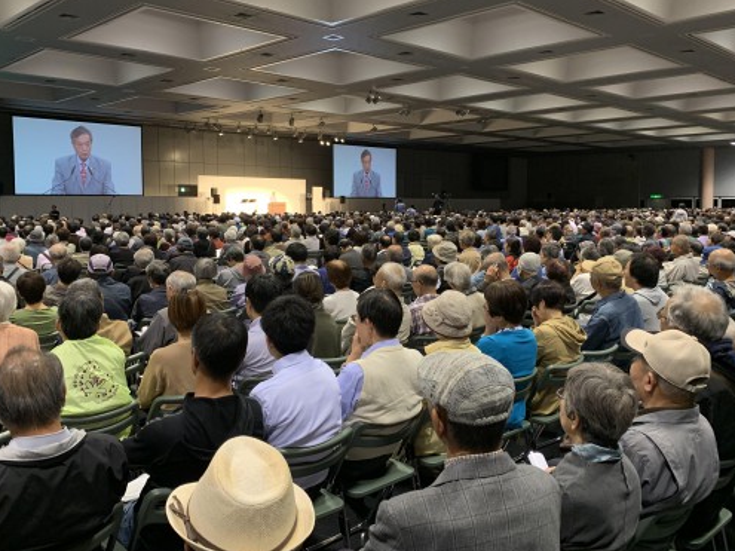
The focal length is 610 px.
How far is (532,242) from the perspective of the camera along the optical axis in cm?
804

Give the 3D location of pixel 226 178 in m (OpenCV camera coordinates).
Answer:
(-5.50, -3.77, 23.67)

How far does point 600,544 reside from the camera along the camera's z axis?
183 cm

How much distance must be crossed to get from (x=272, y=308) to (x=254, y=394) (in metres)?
0.45

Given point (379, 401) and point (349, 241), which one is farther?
point (349, 241)

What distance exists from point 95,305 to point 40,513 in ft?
5.17

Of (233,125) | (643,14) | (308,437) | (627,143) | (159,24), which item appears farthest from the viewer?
(627,143)

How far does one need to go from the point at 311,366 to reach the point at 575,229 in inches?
436

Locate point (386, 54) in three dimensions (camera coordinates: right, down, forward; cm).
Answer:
(36, -412, 1125)

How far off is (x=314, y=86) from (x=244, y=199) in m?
10.3

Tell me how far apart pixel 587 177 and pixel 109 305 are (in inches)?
1325

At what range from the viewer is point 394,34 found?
993cm

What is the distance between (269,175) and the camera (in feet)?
83.6

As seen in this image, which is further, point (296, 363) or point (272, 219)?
point (272, 219)

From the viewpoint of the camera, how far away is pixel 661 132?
24.8 m

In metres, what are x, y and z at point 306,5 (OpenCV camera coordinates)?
(-0.89, -3.93, 8.76)

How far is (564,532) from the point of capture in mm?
1838

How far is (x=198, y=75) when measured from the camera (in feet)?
42.8

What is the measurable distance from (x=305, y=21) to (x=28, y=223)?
7.48 m

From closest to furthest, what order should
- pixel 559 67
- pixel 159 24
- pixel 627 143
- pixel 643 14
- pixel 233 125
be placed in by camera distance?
1. pixel 643 14
2. pixel 159 24
3. pixel 559 67
4. pixel 233 125
5. pixel 627 143

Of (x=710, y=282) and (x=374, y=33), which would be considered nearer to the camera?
(x=710, y=282)

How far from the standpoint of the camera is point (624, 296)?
462 cm

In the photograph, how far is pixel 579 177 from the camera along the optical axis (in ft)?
116
